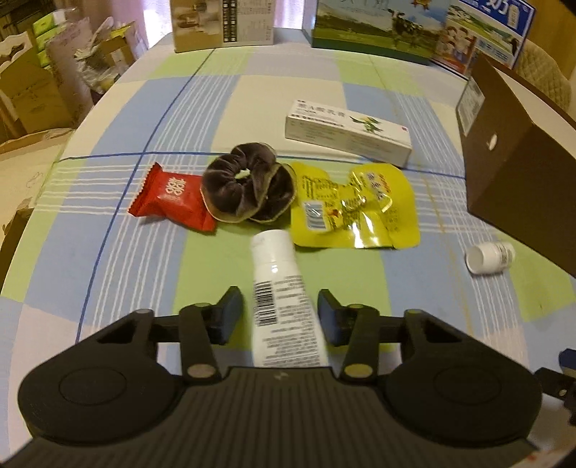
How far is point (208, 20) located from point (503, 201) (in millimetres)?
496

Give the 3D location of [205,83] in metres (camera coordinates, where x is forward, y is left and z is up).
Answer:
(0.320, 0.104, 0.201)

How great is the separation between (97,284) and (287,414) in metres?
0.183

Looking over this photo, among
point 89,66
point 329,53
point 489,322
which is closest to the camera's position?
point 489,322

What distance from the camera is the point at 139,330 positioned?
0.077m

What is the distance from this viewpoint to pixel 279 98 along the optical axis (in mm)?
304

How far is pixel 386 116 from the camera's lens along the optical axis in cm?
30.3

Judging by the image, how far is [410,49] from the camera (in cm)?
41.6

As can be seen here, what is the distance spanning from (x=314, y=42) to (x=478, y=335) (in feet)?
1.660

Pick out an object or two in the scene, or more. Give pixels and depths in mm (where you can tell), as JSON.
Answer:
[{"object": "dark velvet scrunchie", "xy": [246, 191], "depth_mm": 180}, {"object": "long white carton", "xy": [348, 131], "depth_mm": 237}, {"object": "red candy wrapper", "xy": [171, 198], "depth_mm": 185}, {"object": "small white bottle", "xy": [489, 256], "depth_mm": 169}, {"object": "white tube", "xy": [279, 288], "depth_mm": 142}, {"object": "large brown box", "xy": [518, 162]}]

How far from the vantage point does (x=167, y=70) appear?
1.127ft

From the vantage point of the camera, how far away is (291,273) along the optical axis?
0.148 m

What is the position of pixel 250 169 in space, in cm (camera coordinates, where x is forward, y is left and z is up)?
(18.8, 2.2, 4.3)

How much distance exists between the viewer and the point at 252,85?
0.320 meters

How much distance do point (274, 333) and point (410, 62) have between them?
1.916ft

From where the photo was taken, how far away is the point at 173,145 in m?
0.248

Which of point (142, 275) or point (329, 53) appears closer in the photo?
point (142, 275)

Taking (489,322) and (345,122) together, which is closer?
(489,322)
